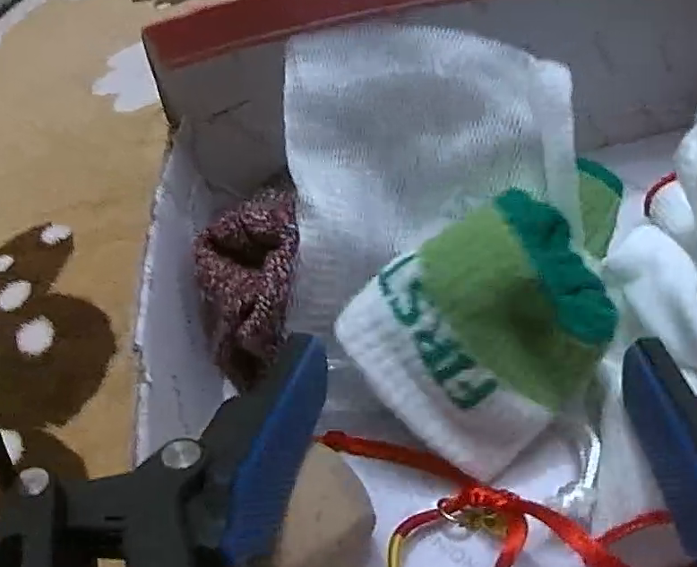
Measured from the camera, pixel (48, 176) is 30.2 cm away.
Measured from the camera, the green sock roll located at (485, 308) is 11.1 cm away.
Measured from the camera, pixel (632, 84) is 18.1 cm away.
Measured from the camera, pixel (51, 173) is 30.3 cm away.
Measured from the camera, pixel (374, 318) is 12.3 cm away.
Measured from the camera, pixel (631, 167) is 19.3 cm away.
